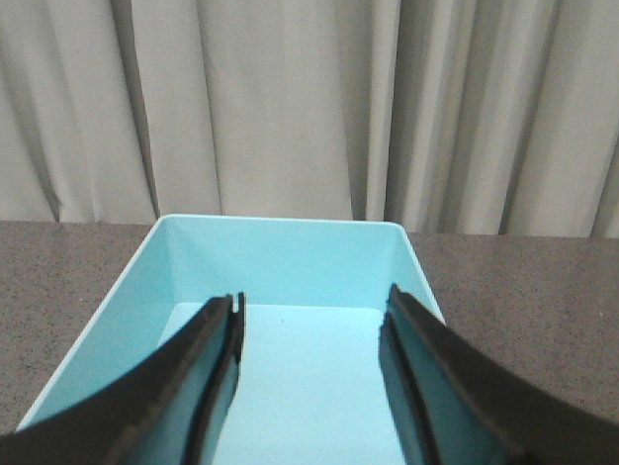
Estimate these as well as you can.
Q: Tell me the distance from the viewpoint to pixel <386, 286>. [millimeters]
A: Around 495 mm.
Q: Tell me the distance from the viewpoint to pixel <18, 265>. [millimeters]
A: Around 573 mm.
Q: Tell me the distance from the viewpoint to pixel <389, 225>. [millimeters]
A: Around 475 mm.
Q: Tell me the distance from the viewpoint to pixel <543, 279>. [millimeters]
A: Around 600 mm.
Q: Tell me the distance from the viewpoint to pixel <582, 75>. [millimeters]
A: Around 615 mm.
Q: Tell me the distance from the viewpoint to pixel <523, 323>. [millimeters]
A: Around 519 mm.
